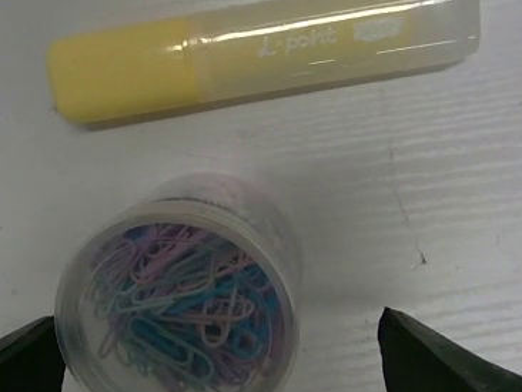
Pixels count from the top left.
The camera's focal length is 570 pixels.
To grasp the yellow marker near (377, 29), the gripper must open about 2.3 centimetres.
End to end, the yellow marker near (377, 29) spans about 11.5 centimetres.
The distance from the camera to the yellow marker near (377, 29) is 14.4 centimetres.
